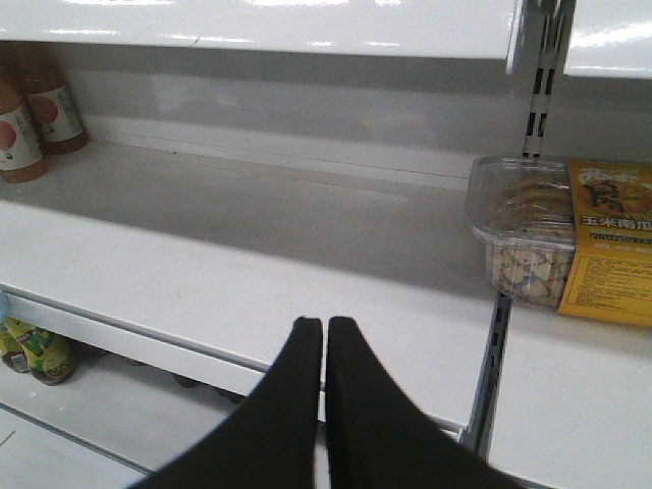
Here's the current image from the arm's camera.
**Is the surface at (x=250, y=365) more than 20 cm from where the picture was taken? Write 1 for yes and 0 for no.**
1

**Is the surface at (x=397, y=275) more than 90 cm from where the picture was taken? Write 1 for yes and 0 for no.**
0

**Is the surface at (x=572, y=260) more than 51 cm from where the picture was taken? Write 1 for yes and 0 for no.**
0

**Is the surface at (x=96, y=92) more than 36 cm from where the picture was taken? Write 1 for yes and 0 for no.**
1

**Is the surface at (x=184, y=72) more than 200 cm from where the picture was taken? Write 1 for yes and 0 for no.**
0

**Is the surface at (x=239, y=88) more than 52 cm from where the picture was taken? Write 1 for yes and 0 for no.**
1

